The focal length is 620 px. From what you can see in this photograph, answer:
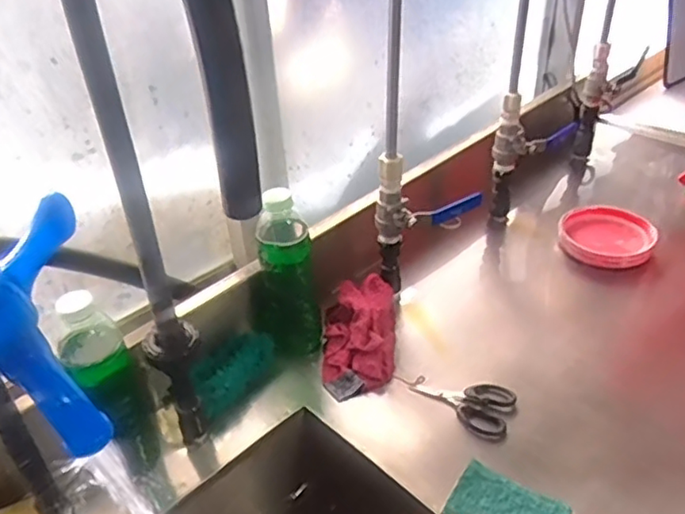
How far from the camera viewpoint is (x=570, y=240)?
0.869m

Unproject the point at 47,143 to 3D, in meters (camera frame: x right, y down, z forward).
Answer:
(-0.305, -0.117, 0.620)

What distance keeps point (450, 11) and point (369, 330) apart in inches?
20.21

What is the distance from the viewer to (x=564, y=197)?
1145 millimetres

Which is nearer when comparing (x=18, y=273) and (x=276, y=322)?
(x=18, y=273)

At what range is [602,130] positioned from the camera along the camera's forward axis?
1212mm

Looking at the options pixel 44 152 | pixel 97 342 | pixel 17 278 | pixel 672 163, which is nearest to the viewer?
pixel 17 278

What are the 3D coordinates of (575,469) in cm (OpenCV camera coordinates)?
(22.4, 20.5, 61.5)

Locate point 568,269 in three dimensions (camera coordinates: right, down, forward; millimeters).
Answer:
(307, 17, 867)

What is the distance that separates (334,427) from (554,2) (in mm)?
815

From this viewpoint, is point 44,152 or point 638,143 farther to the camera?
point 638,143

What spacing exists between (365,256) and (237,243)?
0.587 feet

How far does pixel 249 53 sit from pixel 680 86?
1.007 meters

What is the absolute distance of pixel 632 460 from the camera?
0.617 meters

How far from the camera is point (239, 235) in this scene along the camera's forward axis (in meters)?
0.820

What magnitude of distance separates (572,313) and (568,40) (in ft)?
1.703

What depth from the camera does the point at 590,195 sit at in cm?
117.0

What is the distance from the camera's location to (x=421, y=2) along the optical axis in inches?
35.08

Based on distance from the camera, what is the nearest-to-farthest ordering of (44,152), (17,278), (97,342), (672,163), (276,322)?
1. (17,278)
2. (97,342)
3. (44,152)
4. (276,322)
5. (672,163)

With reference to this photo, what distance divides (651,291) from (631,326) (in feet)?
0.303

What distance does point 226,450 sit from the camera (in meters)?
0.678

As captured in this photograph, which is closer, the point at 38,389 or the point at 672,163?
the point at 38,389

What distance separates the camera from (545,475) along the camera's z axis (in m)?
0.610
